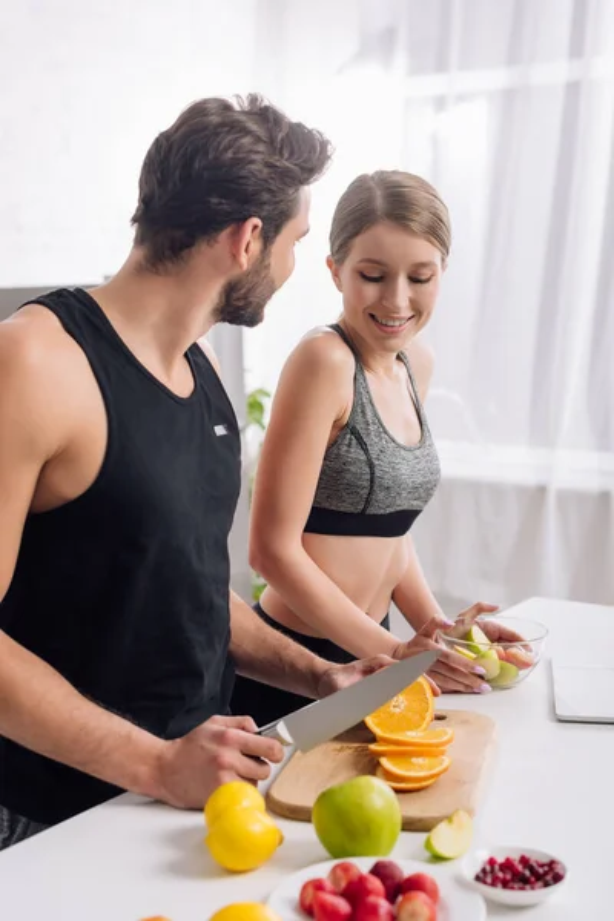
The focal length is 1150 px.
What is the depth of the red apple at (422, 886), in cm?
98.6
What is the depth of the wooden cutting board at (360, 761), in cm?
130.0
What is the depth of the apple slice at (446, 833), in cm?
112.4
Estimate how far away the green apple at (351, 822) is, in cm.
109.6
